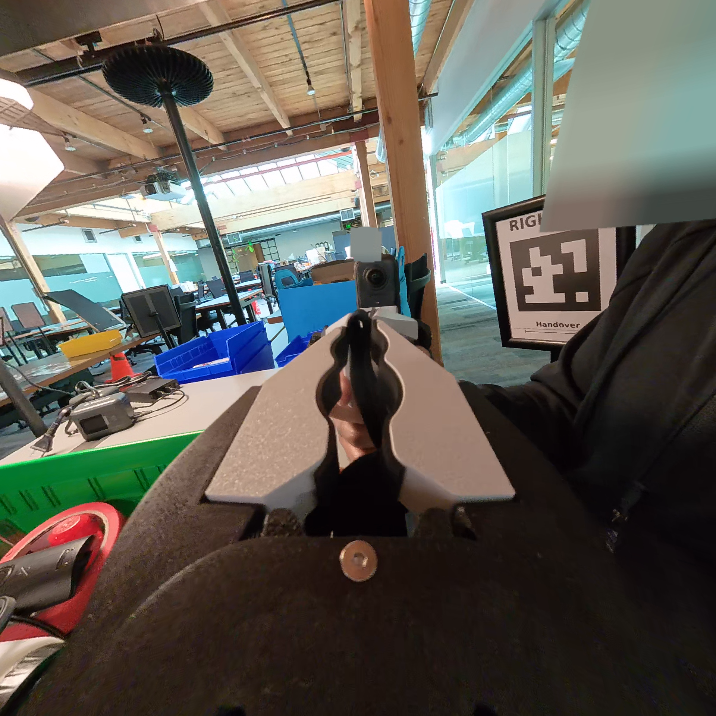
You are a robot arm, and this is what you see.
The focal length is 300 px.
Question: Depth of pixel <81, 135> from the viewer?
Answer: About 149.3 in

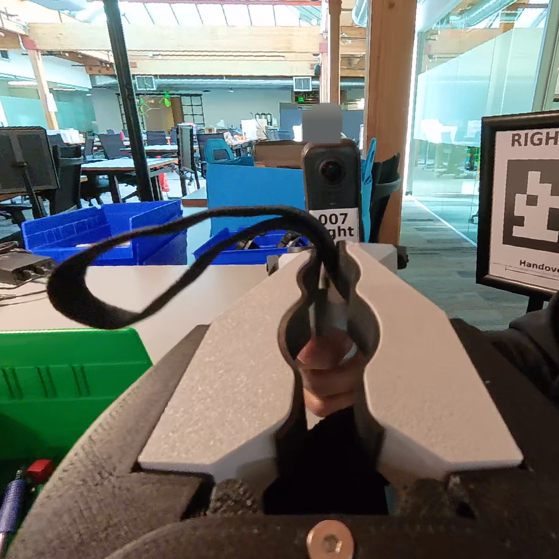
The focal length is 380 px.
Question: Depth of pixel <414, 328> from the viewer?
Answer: About 3.5 in

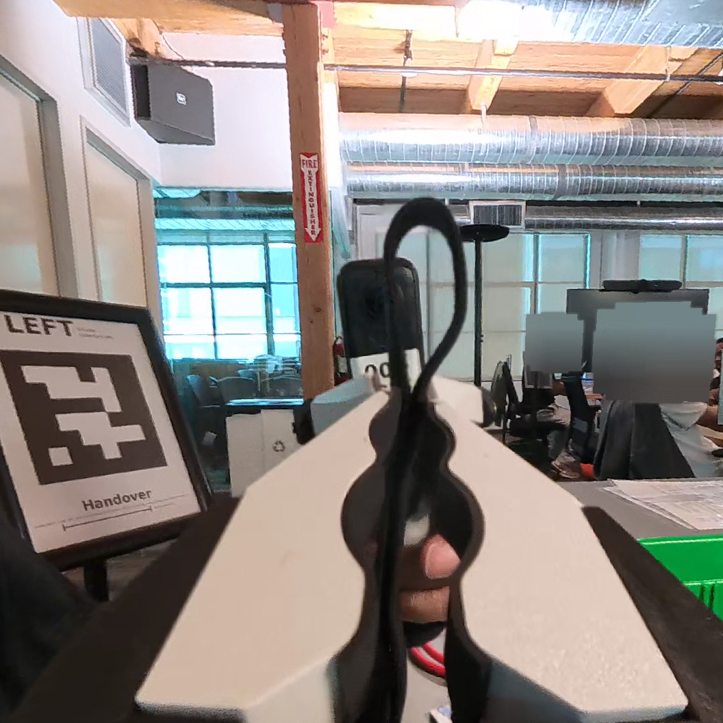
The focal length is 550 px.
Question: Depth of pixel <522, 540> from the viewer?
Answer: About 3.3 in

